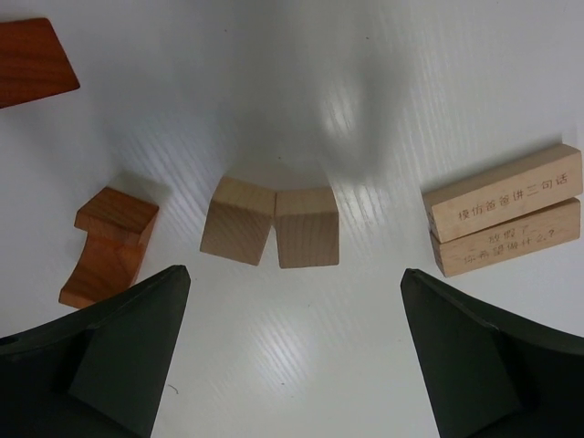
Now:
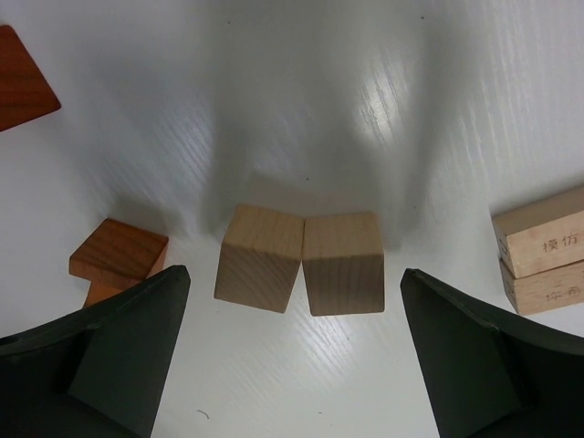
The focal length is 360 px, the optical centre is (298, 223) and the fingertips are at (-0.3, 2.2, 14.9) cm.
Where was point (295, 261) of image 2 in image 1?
[269, 217]
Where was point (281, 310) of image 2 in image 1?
[255, 263]
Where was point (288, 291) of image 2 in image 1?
[262, 245]
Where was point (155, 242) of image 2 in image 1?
[148, 207]
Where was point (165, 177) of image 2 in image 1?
[162, 153]
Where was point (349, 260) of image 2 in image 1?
[312, 217]
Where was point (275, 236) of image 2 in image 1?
[253, 199]
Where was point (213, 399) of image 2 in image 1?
[183, 370]
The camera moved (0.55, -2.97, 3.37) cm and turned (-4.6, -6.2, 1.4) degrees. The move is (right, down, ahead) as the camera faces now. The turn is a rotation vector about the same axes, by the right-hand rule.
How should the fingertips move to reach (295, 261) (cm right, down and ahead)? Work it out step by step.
In image 1: (269, 217)
Lens distortion: small
Without the rotation = (269, 217) rotated by (4.6, 6.2, -1.4) degrees = (308, 188)
Disparity in y = 188 - 261 = -73 px
Pixels from centre = 188 - 223 = -35 px
Depth = (focal length · move down - pixels from centre · move ahead) / disparity = (360 · (-2.97) - (-35) · 3.37) / (-73) = (-1069.2 - (-117.95)) / (-73) = -951.25 / (-73) = 13.0 cm
Right of the camera = (x - centre x) · depth / focal length = (295 - 298) · 13.0 / 360 = -0.1 cm
Down from the camera = (y - centre y) · depth / focal length = (261 - 223) · 13.0 / 360 = 1.4 cm
Offset = (right, down, depth) - fingertips = (-0.1, 1.4, 13.0) - (-0.3, 2.2, 14.9) = (0.2, -0.8, -1.9) cm
Between the fingers? no
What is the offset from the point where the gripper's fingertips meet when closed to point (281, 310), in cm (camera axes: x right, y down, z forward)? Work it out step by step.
In image 1: (255, 263)
Lens distortion: small
Without the rotation = (255, 263) rotated by (4.6, 6.2, -1.4) degrees = (295, 234)
Disparity in y = 234 - 310 = -76 px
Pixels from centre = 234 - 223 = 11 px
Depth = (focal length · move down - pixels from centre · move ahead) / disparity = (360 · (-2.97) - 11 · 3.37) / (-76) = (-1069.2 - 37.07) / (-76) = -1106.27 / (-76) = 14.6 cm
Right of the camera = (x - centre x) · depth / focal length = (281 - 298) · 14.6 / 360 = -0.7 cm
Down from the camera = (y - centre y) · depth / focal length = (310 - 223) · 14.6 / 360 = 3.5 cm
Offset = (right, down, depth) - fingertips = (-0.7, 3.5, 14.6) - (-0.3, 2.2, 14.9) = (-0.4, 1.3, -0.3) cm
Between the fingers? yes
